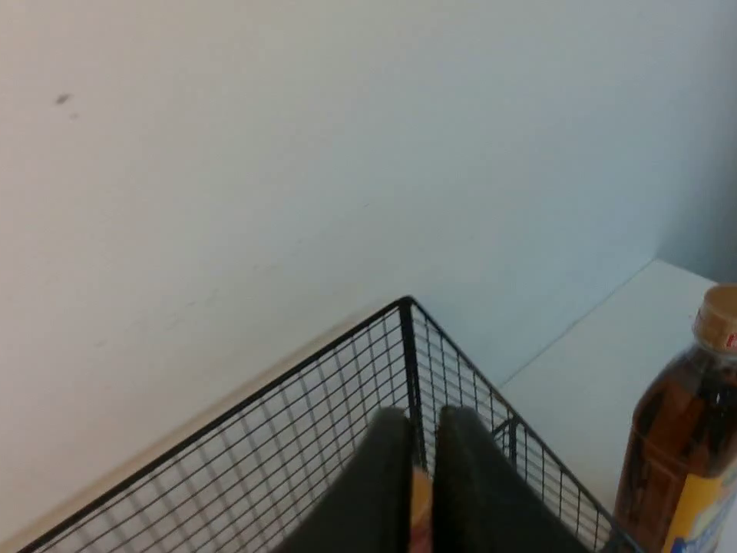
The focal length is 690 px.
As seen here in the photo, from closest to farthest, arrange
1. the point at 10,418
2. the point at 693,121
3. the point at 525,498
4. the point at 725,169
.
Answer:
the point at 525,498
the point at 10,418
the point at 693,121
the point at 725,169

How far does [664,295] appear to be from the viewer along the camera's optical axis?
0.762 meters

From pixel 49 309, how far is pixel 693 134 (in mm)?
645

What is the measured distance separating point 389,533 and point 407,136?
36.5 centimetres

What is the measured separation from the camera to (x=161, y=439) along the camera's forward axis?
15.64 inches

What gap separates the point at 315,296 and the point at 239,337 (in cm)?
5.5

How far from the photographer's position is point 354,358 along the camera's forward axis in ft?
1.578

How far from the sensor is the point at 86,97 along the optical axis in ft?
0.950

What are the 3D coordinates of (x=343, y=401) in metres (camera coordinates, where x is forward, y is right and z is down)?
(0.495, -0.018, 0.089)

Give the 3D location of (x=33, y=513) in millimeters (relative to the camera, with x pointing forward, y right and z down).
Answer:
(361, -169, 120)

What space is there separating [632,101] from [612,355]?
10.02 inches

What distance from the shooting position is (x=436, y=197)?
47.1 cm

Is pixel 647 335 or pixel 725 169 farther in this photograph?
pixel 725 169

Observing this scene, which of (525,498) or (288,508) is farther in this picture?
(288,508)

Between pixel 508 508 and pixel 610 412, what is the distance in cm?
60.4

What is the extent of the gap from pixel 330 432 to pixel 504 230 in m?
0.207

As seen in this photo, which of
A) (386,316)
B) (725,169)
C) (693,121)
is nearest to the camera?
(386,316)

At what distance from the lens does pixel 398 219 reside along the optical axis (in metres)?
0.454

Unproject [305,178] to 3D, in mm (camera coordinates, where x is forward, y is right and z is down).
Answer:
(384, -35, -54)

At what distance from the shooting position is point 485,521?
3.09 inches

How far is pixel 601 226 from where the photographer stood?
66.8cm

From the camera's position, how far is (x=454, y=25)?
408 millimetres
